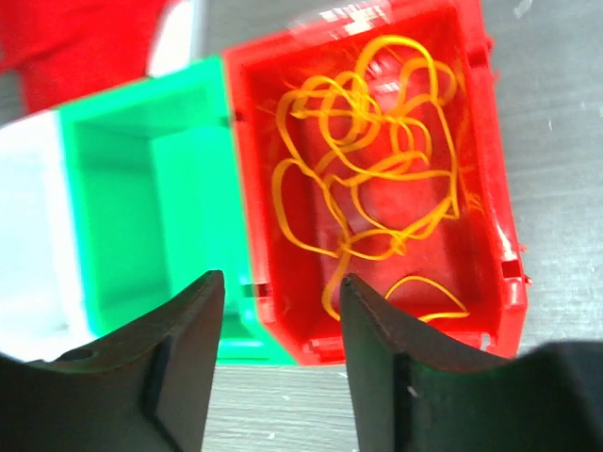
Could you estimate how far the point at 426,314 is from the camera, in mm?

237 mm

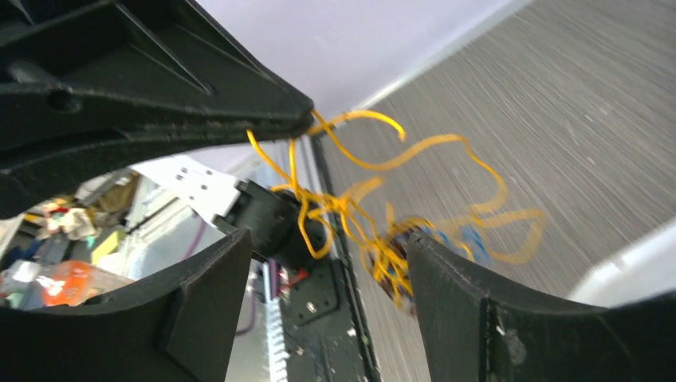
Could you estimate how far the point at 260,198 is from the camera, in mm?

390 mm

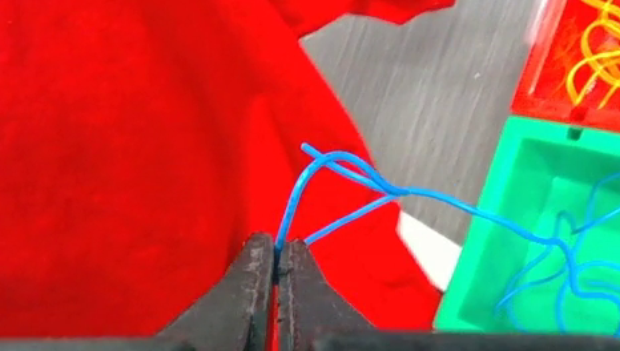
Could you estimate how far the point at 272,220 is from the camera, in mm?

420 mm

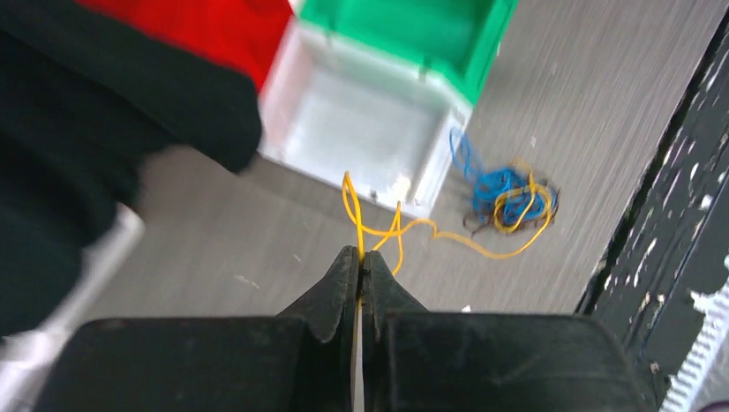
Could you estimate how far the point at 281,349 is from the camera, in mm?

35 mm

